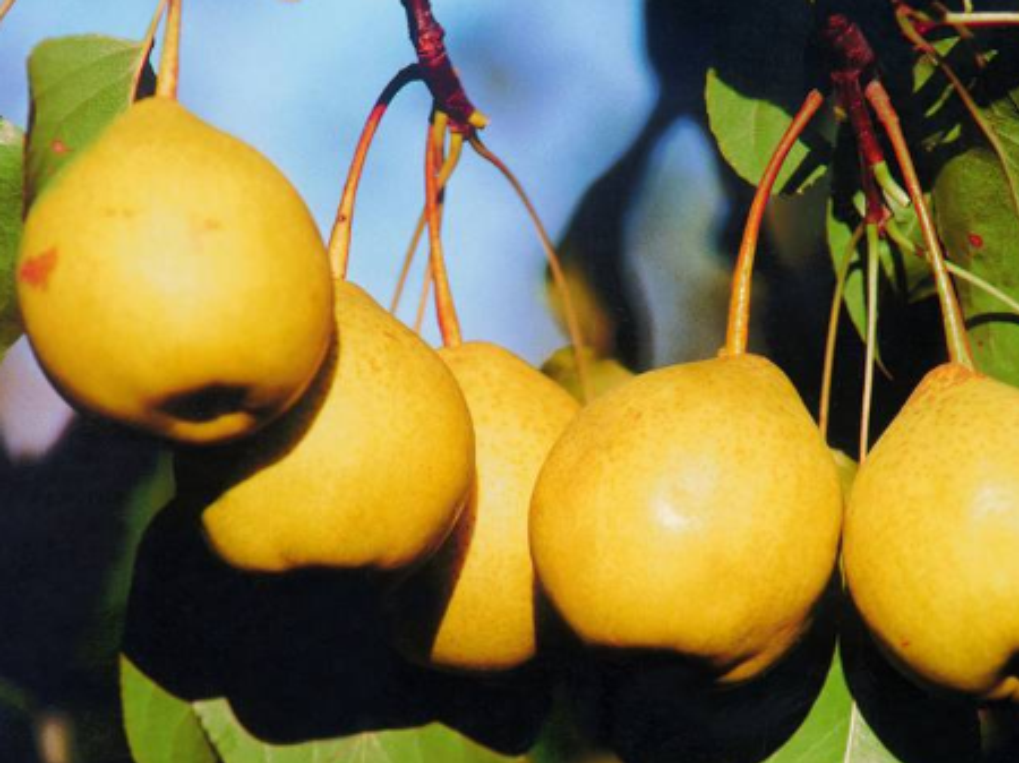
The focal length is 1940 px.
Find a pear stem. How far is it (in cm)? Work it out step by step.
Location: (925, 227)
Edge pixels: (877, 80), (970, 367)
Span in the image = √((970 - 877)² + (367 - 80)²) = 302 px
Real span ≈ 5.8 cm
Distance = focal length · real span / span in the image = 1940 · 5.8 / 302 = 37.3 cm
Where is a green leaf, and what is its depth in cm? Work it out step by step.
Location: (75, 98)
Edge pixels: (28, 200), (109, 37)
Span in the image = √((109 - 28)² + (200 - 37)²) = 182 px
Real span ≈ 3.3 cm
Distance = focal length · real span / span in the image = 1940 · 3.3 / 182 = 35.2 cm
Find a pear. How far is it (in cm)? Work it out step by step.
Location: (175, 279)
Edge pixels: (103, 134), (252, 429)
Span in the image = √((252 - 103)² + (429 - 134)²) = 330 px
Real span ≈ 5.3 cm
Distance = focal length · real span / span in the image = 1940 · 5.3 / 330 = 31.2 cm
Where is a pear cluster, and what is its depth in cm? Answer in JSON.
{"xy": [553, 472], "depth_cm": 34.3}
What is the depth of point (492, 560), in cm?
36.4
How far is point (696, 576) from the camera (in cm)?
32.5
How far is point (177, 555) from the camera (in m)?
0.40
